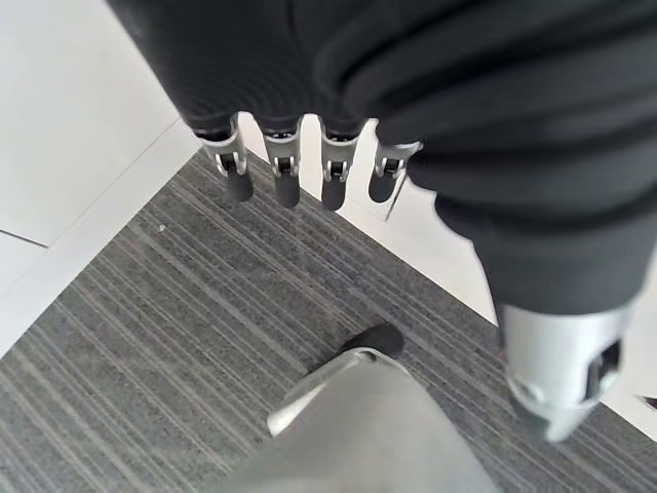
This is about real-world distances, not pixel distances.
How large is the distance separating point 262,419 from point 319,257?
302 mm

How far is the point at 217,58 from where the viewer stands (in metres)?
0.06

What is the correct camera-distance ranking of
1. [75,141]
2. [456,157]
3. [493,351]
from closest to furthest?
[456,157] < [75,141] < [493,351]

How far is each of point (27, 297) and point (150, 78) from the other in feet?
1.44

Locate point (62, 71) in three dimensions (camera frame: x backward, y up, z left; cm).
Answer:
(-40.4, 24.8, 35.3)

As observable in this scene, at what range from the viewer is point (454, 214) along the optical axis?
6.1 centimetres

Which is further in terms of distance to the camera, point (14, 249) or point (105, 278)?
point (105, 278)

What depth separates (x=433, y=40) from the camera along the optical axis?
1.75 inches

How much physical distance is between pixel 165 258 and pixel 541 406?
667mm

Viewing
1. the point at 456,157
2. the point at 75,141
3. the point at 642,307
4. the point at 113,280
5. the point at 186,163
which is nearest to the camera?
the point at 456,157

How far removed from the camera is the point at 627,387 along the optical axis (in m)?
0.41

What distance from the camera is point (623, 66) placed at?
0.04 metres

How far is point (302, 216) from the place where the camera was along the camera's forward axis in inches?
24.92

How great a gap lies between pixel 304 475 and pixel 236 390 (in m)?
0.46

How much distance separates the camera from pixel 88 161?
50.6 cm

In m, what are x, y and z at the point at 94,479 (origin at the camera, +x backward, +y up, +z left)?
(-0.531, -0.360, 0.408)

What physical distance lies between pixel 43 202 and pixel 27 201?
22mm

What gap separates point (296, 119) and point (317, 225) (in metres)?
0.52

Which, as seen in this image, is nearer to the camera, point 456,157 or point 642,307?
point 456,157

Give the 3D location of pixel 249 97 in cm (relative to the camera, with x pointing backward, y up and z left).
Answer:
(-7.7, 4.1, 2.1)

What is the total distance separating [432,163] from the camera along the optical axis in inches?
2.43

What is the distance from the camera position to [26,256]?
0.52 m

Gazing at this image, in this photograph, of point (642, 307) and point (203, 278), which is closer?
point (642, 307)
